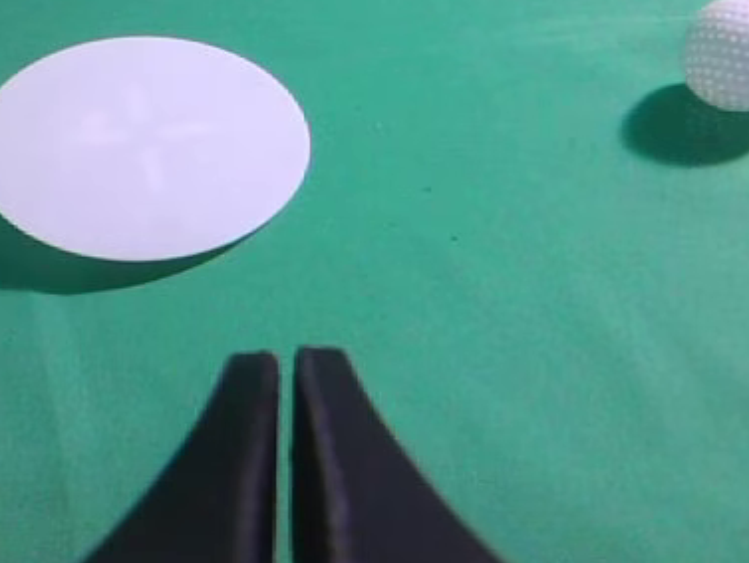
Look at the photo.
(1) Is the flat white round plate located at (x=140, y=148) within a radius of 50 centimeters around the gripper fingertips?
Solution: yes
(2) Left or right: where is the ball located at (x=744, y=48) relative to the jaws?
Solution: right
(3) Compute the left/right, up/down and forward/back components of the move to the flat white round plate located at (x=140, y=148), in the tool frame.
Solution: left 5.0 centimeters, down 4.4 centimeters, forward 22.1 centimeters
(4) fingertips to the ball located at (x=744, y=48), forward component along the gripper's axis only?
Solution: 21.1 centimeters
